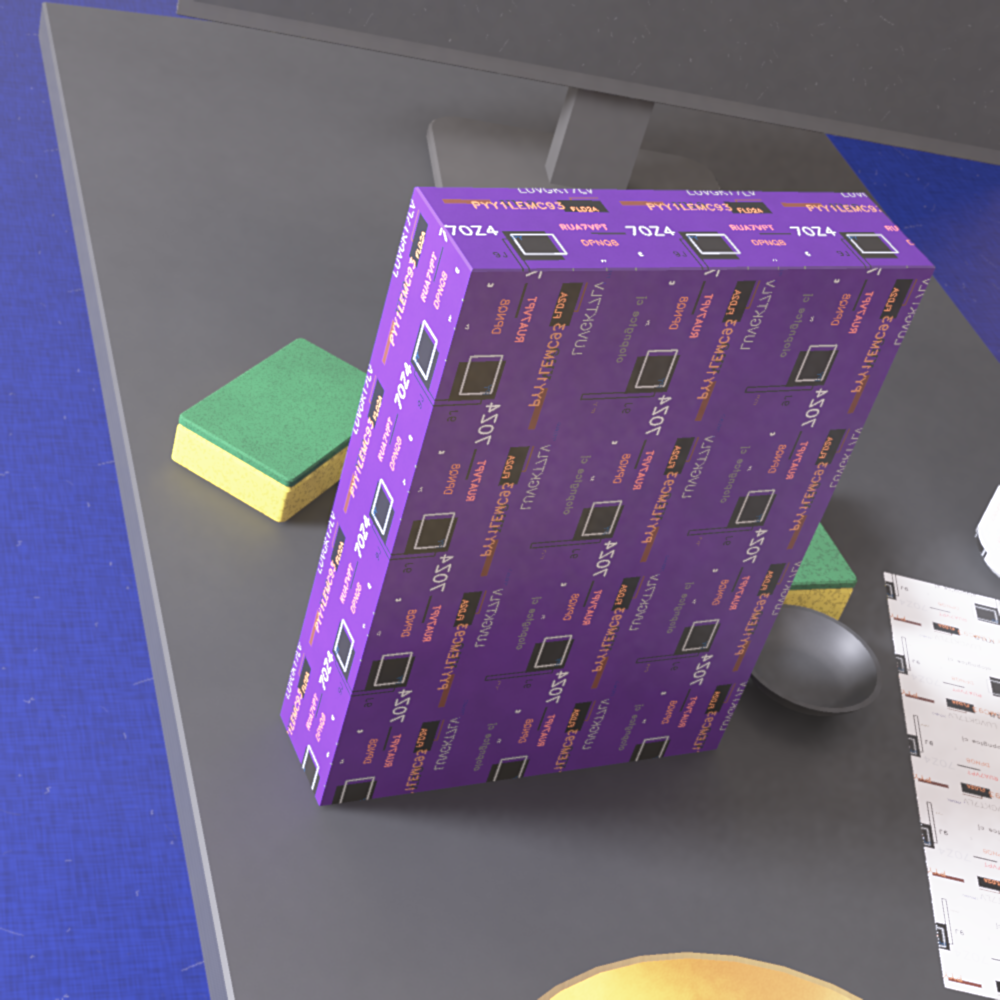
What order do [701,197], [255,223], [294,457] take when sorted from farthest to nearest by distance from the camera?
1. [255,223]
2. [294,457]
3. [701,197]

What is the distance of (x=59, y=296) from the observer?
7.135ft

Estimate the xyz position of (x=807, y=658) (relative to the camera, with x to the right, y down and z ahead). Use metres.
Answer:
(0.162, 0.084, 1.008)

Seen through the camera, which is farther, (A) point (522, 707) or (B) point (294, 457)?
(B) point (294, 457)

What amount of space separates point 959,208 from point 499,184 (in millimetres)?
1811

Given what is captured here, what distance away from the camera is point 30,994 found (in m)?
1.45

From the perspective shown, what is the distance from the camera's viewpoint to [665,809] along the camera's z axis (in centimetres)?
89.9

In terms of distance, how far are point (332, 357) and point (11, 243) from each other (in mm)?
1278

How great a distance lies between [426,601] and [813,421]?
0.591 feet

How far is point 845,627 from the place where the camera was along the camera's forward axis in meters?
1.01

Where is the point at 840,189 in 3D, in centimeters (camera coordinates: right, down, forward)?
(26.3, -24.0, 147.7)

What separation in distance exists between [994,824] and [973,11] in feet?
1.96

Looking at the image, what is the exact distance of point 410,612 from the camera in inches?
30.88

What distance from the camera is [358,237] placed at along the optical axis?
123.8cm

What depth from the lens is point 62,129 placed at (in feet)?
4.17

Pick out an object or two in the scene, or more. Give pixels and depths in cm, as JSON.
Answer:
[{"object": "box", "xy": [585, 475], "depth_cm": 77.2}, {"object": "bowl", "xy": [816, 664], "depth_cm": 100.6}]

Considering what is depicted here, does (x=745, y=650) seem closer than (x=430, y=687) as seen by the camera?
No

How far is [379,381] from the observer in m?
0.76
